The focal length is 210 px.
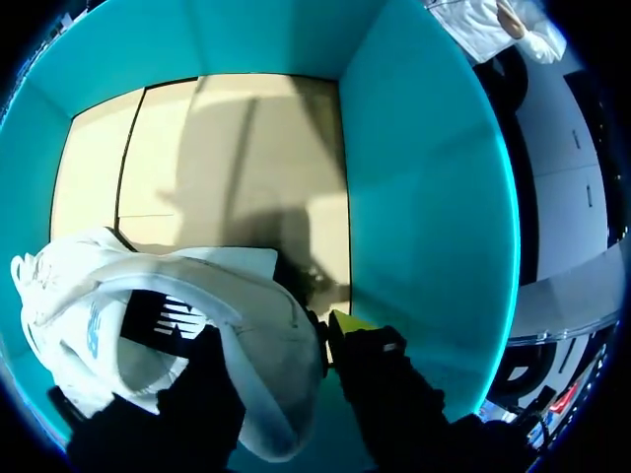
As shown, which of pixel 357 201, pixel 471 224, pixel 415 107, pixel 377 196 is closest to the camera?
pixel 471 224

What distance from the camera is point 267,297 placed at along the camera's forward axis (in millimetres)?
87

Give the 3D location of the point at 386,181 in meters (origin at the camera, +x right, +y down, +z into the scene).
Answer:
(0.048, -0.034, 0.121)

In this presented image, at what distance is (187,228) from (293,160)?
0.103 metres

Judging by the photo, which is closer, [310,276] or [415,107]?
[415,107]

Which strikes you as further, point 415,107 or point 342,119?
point 342,119

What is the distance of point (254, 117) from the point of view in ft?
0.525

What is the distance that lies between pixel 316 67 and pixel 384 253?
7.16 inches

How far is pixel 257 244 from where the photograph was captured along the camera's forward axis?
6.26 inches

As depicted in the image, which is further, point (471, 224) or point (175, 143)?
point (175, 143)

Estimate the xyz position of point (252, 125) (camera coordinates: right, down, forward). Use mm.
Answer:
(-49, -96, 160)

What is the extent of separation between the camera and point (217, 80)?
151 millimetres

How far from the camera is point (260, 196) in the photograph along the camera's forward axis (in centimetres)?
16.0

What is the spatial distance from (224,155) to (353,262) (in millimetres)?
140

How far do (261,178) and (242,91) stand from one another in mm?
96

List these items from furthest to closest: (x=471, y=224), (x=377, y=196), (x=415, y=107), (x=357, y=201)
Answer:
(x=357, y=201)
(x=377, y=196)
(x=415, y=107)
(x=471, y=224)

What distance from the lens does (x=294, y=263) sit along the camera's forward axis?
16.5 centimetres

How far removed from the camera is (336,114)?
0.584 ft

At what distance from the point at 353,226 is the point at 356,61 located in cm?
15.0

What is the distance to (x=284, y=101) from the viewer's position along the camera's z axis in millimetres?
167

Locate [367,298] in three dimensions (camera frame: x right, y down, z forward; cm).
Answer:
(4.3, 4.6, 14.7)

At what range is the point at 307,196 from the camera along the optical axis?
0.169 m

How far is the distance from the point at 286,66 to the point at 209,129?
96mm
